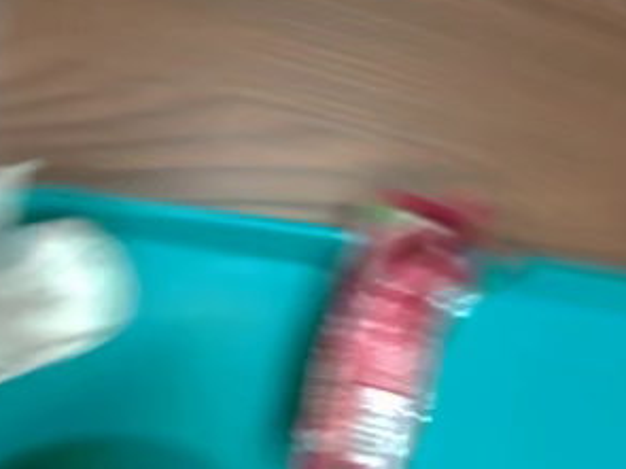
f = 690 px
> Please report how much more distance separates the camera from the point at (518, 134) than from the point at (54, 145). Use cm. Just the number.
6.6
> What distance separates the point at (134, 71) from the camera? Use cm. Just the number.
29.4
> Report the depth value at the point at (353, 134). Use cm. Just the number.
32.2
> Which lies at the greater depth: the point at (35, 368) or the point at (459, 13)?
point at (459, 13)
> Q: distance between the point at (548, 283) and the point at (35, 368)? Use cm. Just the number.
23.7
